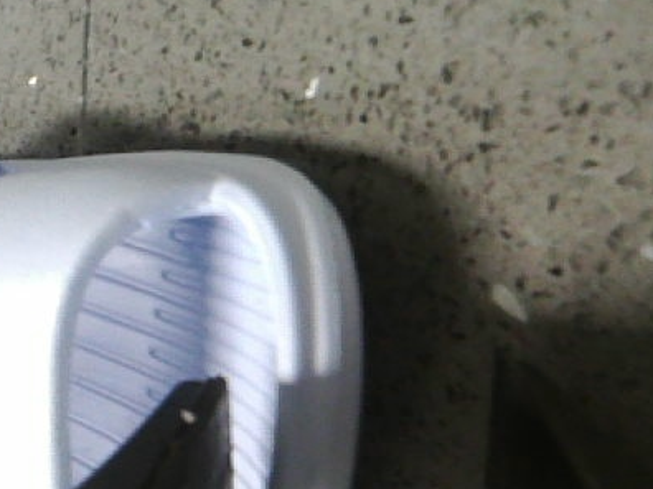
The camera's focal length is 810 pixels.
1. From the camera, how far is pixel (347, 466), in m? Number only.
0.125
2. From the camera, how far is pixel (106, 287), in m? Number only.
0.148
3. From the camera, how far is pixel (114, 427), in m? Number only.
0.147
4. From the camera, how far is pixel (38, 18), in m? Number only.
0.220
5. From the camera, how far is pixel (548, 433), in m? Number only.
0.092
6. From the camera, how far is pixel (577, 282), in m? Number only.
0.121
